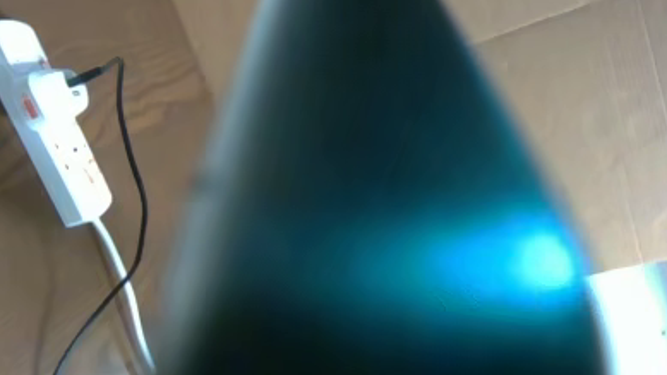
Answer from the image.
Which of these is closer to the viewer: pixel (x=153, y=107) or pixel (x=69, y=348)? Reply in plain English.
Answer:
The nearer to the camera, of pixel (x=153, y=107) and pixel (x=69, y=348), is pixel (x=69, y=348).
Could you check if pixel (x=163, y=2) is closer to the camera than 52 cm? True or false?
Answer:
False.
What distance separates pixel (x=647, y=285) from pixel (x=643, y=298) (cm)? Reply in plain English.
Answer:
The Euclidean distance from pixel (x=647, y=285) to pixel (x=643, y=298) measures 9.5 cm.
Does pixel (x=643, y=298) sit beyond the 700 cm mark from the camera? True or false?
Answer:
False.
